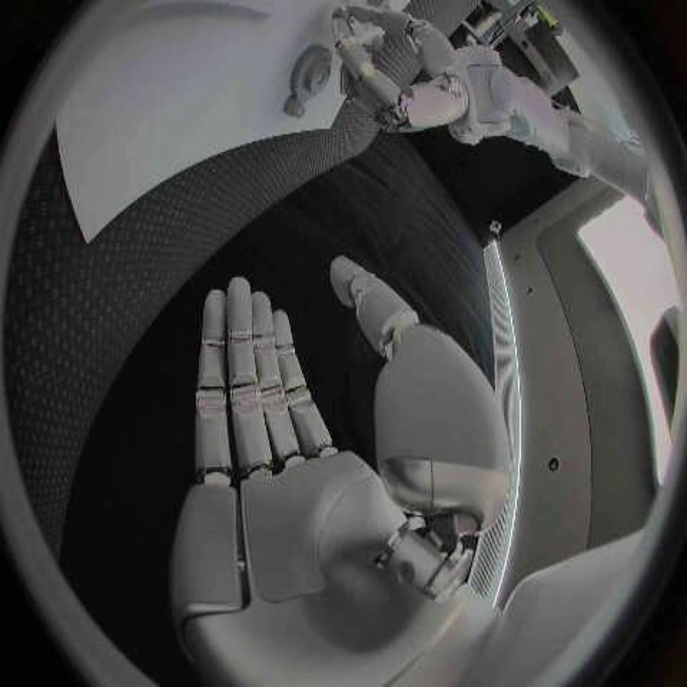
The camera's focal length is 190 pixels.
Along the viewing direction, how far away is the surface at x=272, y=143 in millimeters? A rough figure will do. ~197 millimeters
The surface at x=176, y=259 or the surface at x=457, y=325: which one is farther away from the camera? the surface at x=457, y=325
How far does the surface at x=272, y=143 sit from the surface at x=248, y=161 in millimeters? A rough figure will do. ~44 millimeters
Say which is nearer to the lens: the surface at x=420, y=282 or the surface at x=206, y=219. the surface at x=206, y=219
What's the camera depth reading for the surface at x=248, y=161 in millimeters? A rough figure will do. ~182 millimeters
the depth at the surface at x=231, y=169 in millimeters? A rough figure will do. ~168 millimeters
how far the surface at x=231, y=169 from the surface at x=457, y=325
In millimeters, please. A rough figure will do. ~1544 millimeters
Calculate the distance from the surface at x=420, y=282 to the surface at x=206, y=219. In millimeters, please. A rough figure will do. ~1199 millimeters
